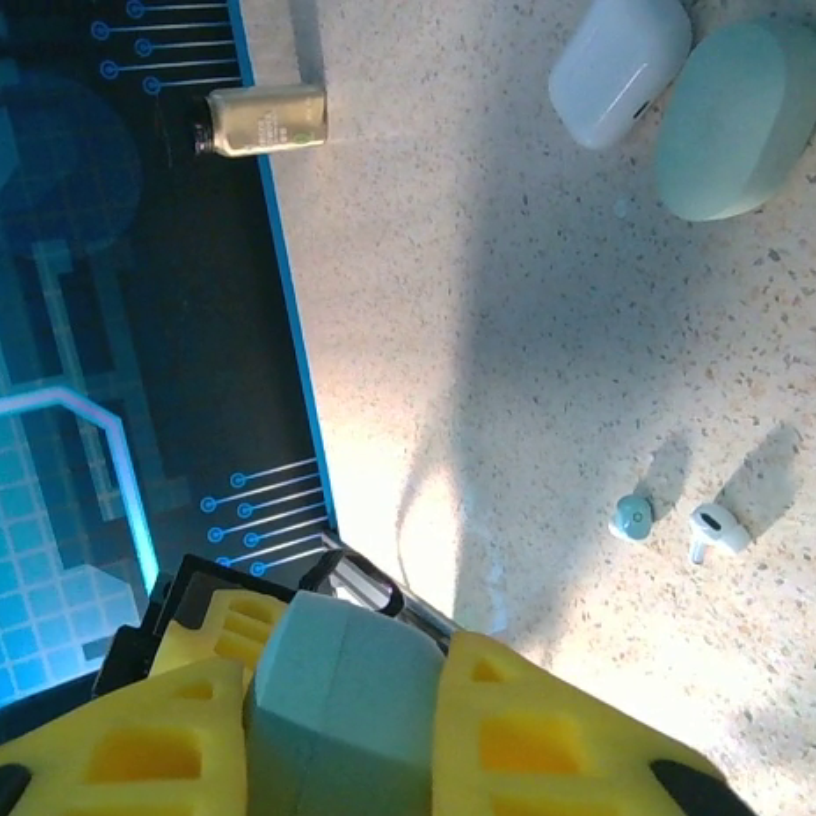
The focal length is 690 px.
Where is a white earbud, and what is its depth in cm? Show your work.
Pixel: (716, 528)
Edges: (708, 503), (720, 547)
Size in the image = sqrt((720 - 708)^2 + (547 - 503)^2) = 46 px
Physical size ≈ 1.8 cm
Distance from the camera = focal length * physical size / size in the image = 690 * 1.8 / 46 = 27.0 cm
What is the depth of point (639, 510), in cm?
31.2
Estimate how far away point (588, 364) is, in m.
0.333
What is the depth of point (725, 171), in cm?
21.6
